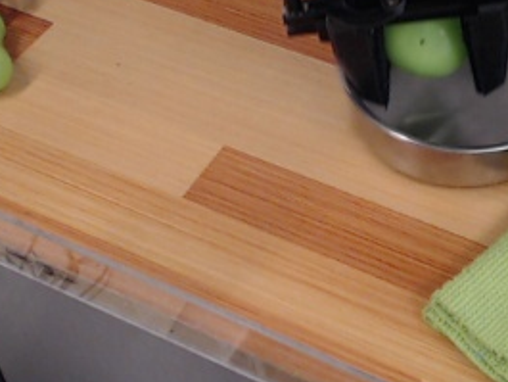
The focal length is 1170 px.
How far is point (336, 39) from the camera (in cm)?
41.9
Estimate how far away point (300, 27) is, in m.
0.428
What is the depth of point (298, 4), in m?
0.423
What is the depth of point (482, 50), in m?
0.425
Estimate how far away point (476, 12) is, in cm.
41.1
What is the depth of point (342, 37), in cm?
41.8
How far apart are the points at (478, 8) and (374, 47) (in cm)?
4.7
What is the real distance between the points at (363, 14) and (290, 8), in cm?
2.7
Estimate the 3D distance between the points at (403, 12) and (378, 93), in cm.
3.9
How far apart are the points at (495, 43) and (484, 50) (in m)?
0.006
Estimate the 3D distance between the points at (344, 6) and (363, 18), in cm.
0.8
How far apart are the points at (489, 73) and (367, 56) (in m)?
0.048
